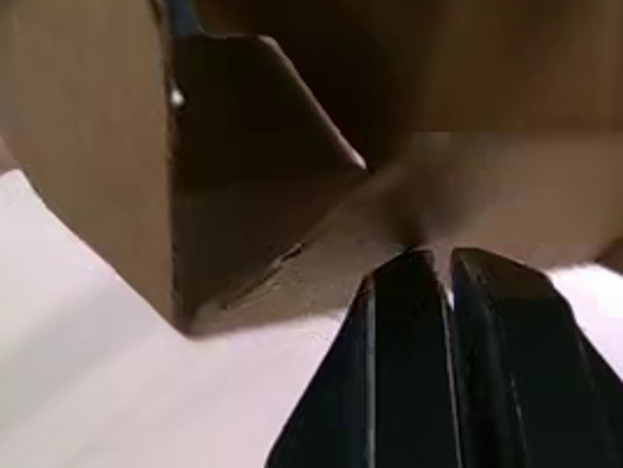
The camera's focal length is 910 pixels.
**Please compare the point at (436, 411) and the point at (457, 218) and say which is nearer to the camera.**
the point at (436, 411)

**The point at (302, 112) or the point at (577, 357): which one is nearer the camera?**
the point at (577, 357)

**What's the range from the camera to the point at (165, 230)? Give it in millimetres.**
82 millimetres

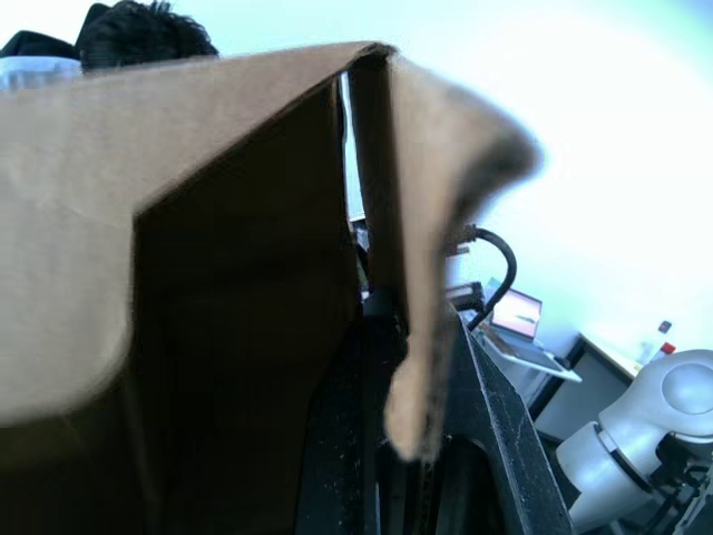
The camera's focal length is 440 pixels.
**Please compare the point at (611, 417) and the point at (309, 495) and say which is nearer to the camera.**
the point at (309, 495)

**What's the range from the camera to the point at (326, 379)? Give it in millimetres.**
71 millimetres

